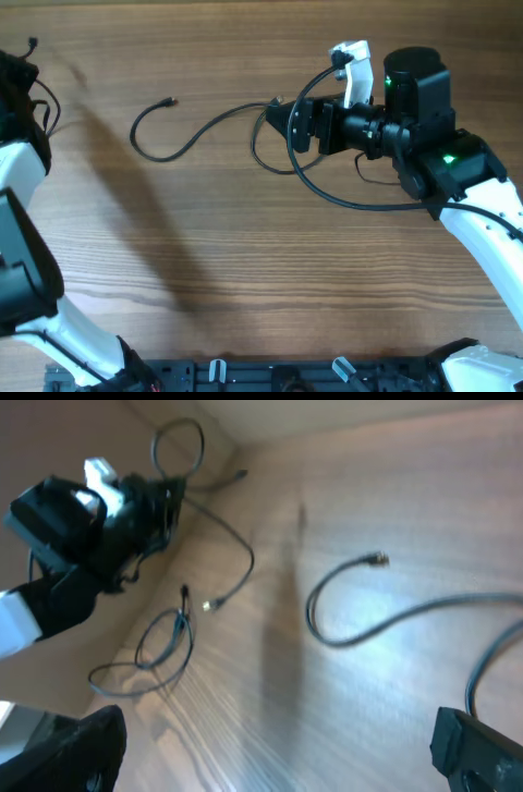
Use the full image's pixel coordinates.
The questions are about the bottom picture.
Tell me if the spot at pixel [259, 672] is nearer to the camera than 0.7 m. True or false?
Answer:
true
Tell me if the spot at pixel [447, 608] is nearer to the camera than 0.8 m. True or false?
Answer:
true
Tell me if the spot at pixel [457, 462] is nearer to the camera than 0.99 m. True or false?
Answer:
true
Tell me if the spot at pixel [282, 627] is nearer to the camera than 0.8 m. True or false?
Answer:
true
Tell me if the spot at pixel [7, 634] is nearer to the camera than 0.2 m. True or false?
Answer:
false
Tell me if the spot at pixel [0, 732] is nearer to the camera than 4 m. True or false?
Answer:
true
